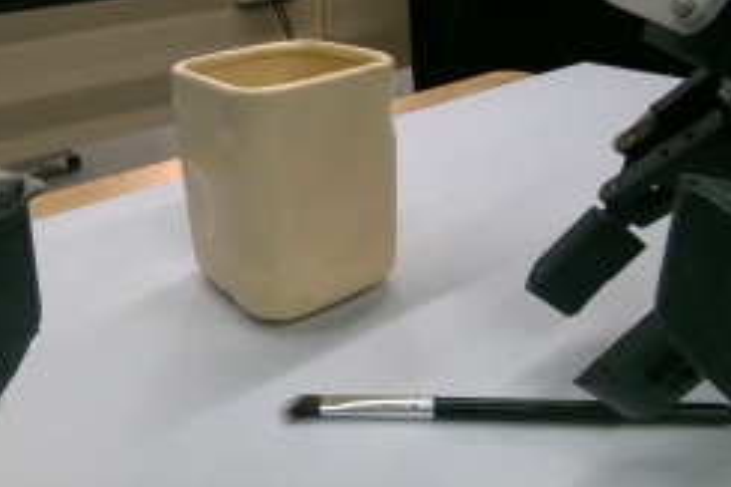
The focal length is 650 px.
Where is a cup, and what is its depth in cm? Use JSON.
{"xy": [284, 103], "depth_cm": 24.7}
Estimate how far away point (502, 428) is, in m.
0.221
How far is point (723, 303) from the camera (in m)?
0.078
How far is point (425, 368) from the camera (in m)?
0.253
